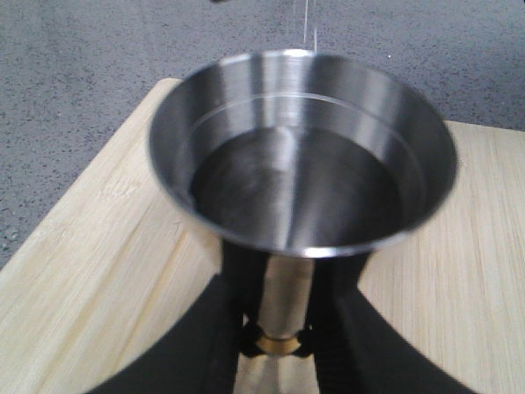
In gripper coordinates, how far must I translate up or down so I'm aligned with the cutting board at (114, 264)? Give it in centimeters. Down by 4 cm
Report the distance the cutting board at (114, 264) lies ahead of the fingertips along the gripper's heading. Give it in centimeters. 8 cm
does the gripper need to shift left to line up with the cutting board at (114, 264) Yes
